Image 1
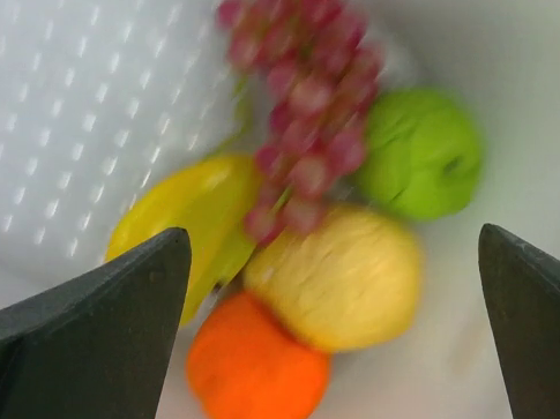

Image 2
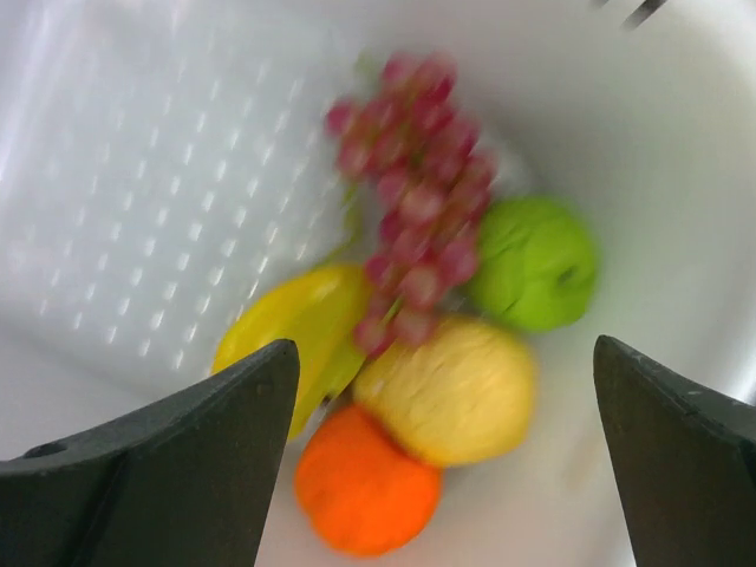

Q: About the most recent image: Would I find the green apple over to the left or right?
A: right
